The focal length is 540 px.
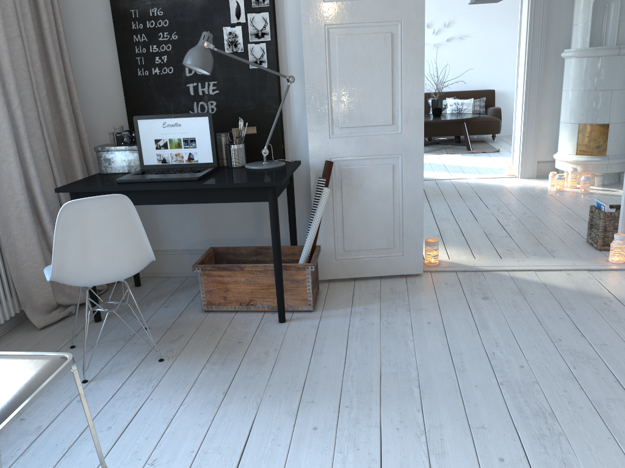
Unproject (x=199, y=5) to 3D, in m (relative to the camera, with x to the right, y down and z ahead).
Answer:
(-0.64, -1.35, 3.05)

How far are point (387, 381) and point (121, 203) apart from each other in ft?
4.33

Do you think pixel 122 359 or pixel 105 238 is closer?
pixel 105 238

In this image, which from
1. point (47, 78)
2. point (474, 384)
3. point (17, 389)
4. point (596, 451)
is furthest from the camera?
point (47, 78)

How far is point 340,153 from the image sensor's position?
3118 mm

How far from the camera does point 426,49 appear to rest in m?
9.53

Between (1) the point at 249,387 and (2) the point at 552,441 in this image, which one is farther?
(1) the point at 249,387

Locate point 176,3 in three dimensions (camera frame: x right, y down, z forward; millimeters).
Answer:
(-772, -1361, 3065)

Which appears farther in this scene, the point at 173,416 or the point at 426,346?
the point at 426,346

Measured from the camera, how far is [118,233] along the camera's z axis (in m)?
2.25

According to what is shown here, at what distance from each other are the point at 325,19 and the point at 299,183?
0.95 metres

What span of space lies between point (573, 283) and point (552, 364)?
1.01 metres

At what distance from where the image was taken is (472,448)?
182 centimetres

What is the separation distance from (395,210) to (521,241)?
125 cm

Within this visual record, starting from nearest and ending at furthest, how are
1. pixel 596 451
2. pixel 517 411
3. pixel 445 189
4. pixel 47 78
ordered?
pixel 596 451
pixel 517 411
pixel 47 78
pixel 445 189

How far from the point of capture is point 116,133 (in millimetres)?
3111

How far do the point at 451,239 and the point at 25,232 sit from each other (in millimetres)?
2840

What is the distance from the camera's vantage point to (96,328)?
290 centimetres

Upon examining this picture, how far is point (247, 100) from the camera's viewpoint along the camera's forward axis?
125 inches

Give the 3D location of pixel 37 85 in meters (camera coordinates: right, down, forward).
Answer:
(-1.48, -0.86, 2.92)

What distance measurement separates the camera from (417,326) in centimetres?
272

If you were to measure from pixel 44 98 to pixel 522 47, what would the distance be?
4892 millimetres

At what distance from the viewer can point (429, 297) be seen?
3.05 meters
